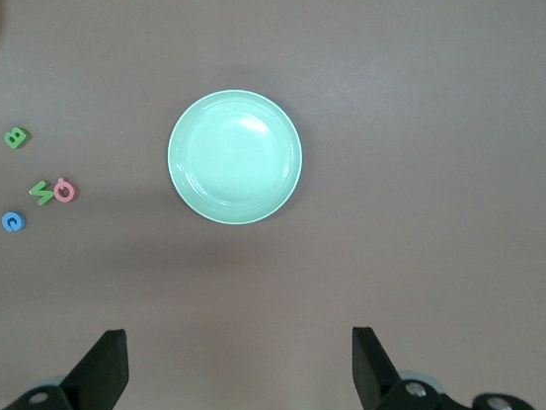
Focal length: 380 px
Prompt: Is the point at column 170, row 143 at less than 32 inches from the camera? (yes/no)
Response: Yes

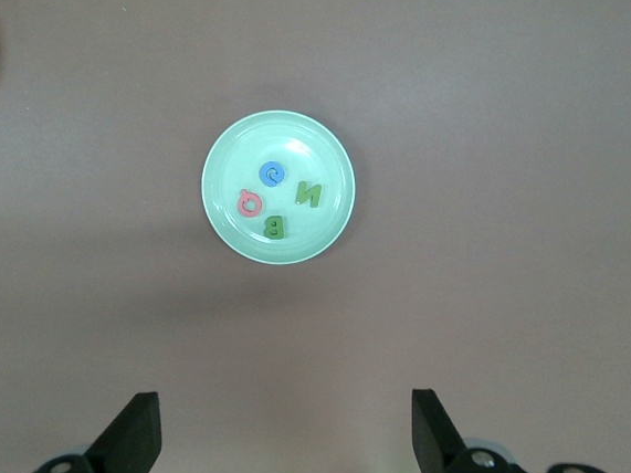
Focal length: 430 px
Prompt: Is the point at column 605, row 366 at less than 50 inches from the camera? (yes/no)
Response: Yes

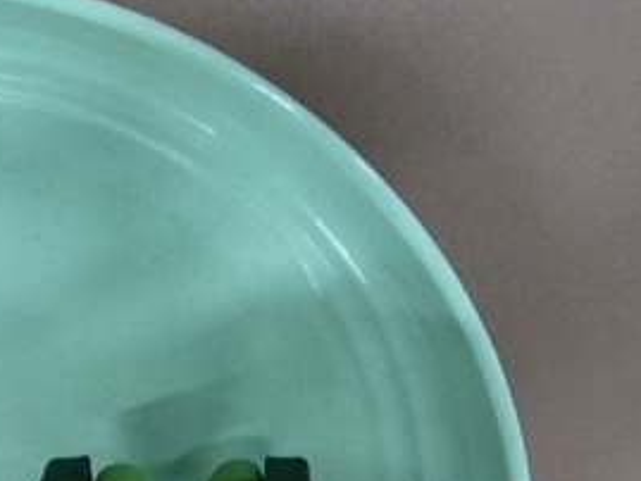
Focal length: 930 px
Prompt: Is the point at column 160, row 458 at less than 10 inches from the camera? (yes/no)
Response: Yes

